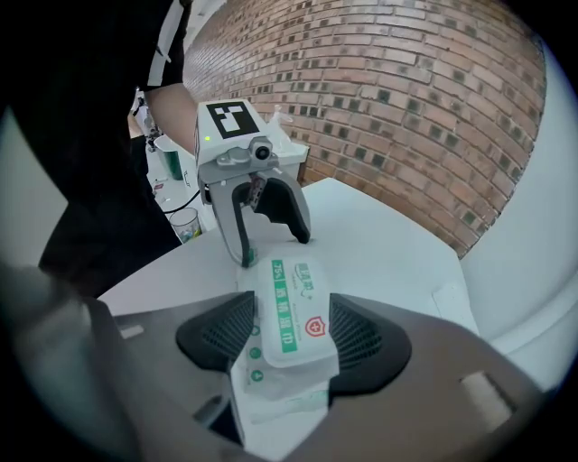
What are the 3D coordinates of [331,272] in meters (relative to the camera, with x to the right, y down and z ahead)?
(0.067, 0.081, 0.221)

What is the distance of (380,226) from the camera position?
347mm

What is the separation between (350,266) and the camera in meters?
0.236

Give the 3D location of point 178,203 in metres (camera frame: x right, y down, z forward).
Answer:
(-1.100, -0.212, 1.076)

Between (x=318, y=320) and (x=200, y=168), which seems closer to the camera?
(x=318, y=320)

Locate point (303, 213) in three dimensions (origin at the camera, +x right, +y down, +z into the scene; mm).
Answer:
(15, -16, 178)

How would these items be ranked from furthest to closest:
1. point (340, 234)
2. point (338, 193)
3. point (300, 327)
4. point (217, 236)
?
point (338, 193) > point (340, 234) > point (217, 236) > point (300, 327)

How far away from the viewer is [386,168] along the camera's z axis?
1.441 feet

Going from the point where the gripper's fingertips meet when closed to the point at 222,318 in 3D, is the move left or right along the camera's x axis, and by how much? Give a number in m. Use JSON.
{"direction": "left", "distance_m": 0.036}

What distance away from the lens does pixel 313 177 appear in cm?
69.4

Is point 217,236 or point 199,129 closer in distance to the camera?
point 199,129

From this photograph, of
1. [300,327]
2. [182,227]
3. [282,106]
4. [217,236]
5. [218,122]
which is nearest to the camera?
[300,327]

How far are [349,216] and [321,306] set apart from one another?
29.8 cm

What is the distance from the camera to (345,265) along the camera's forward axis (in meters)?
0.235

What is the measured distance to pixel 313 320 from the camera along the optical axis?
100mm

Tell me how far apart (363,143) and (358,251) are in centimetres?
45.1

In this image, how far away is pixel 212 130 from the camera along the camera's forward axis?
0.378ft

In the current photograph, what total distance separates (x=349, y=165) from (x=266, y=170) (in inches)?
19.68

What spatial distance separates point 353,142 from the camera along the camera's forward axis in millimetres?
482

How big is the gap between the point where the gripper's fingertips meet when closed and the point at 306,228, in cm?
8.5

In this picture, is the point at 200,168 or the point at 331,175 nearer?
the point at 200,168

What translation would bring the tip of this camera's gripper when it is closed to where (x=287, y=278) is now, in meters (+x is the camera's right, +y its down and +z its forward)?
(0.002, -0.002, 0.020)

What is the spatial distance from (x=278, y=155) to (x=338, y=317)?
616mm

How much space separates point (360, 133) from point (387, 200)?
0.958 ft

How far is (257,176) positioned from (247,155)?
0.031 meters

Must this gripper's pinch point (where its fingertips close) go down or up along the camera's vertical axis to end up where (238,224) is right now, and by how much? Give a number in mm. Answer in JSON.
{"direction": "up", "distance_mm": 54}

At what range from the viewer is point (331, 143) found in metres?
0.546
